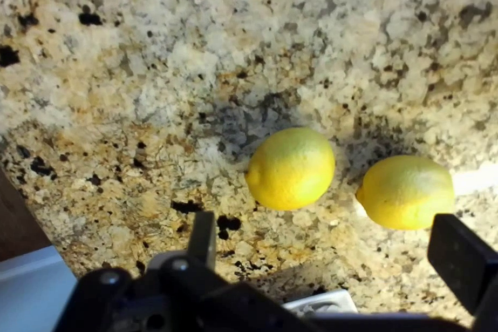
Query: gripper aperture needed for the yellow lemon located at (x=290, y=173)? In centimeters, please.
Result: 6.7 centimetres
